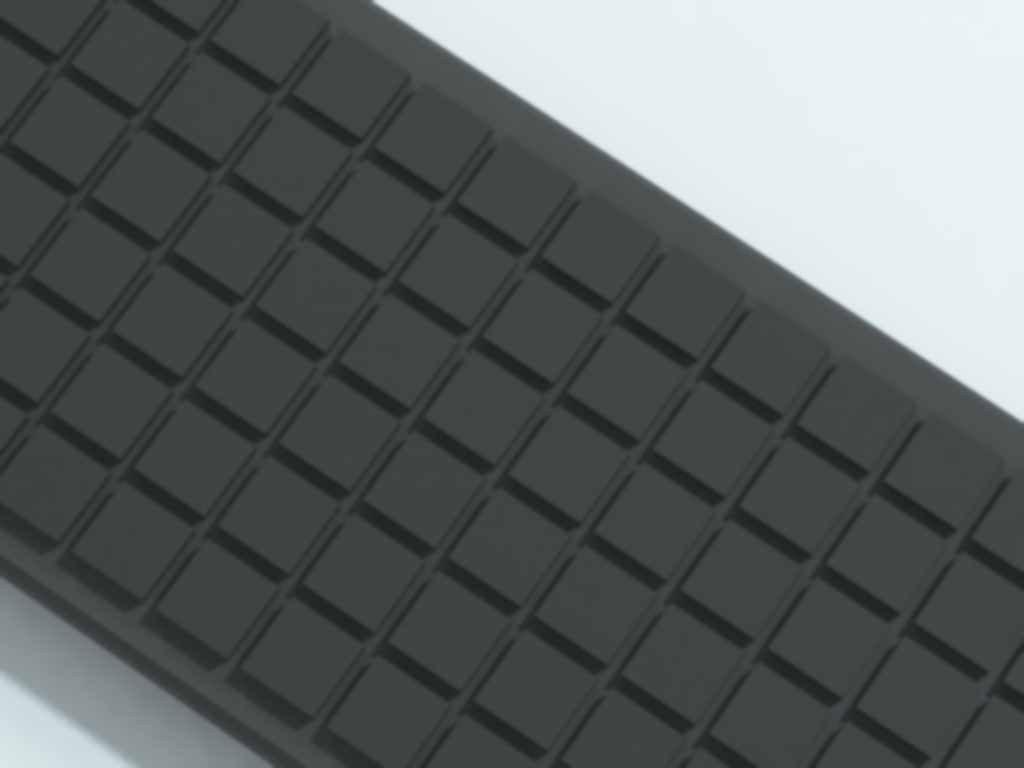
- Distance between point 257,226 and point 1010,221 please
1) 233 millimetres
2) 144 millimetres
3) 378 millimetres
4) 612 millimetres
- 2
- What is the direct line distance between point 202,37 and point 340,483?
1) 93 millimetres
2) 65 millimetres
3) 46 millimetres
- 1
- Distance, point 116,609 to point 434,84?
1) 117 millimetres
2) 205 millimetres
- 1
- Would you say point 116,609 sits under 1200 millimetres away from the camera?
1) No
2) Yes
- 2
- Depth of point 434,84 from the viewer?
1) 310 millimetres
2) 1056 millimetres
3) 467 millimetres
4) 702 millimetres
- 4
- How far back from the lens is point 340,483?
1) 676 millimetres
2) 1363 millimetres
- 1
